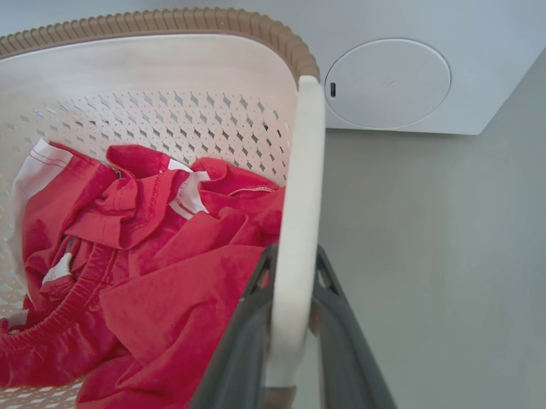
Question: Calculate the distance from the washer located at (391, 84) to the point at (470, 342).
Answer: 204 millimetres

Question: At what distance from the camera does the point at (91, 94) appear?
Answer: 233 millimetres

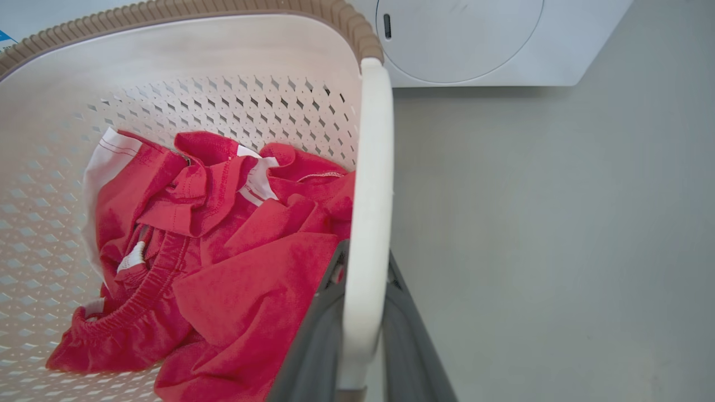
Question: Calculate the distance from the point at (538, 22) to the white washing machine located at (475, 44).
Answer: 42 millimetres

Question: At what distance from the camera does the white washing machine located at (475, 44) appear?
Answer: 208 millimetres

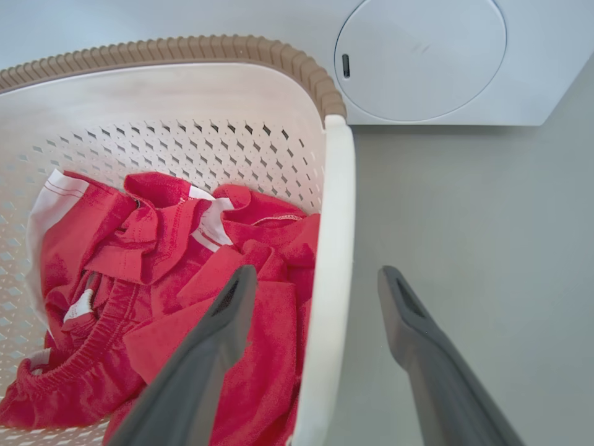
Question: Calculate the distance from the washer located at (424, 56) to the point at (90, 196).
Answer: 294 millimetres

Question: At what distance from the camera does the point at (36, 78) appear?
Answer: 216 millimetres

